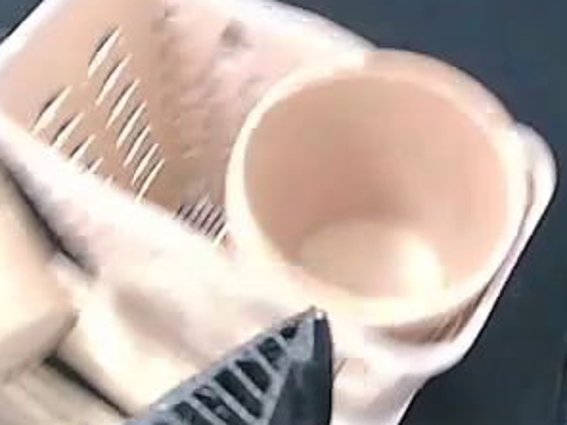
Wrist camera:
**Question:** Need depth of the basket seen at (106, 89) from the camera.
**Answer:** 311 millimeters

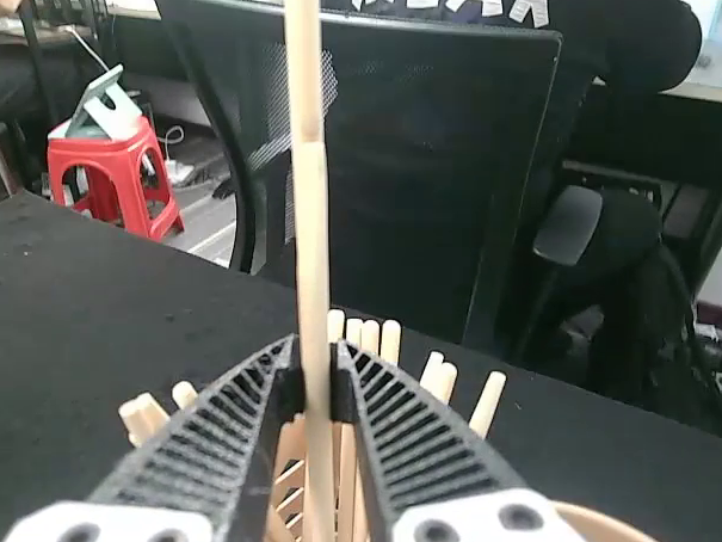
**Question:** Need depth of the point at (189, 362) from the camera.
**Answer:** 392 millimeters

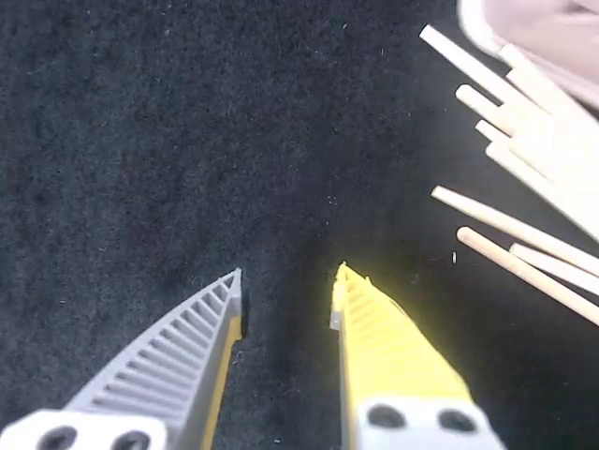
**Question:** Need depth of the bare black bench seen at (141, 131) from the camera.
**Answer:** 162 millimeters

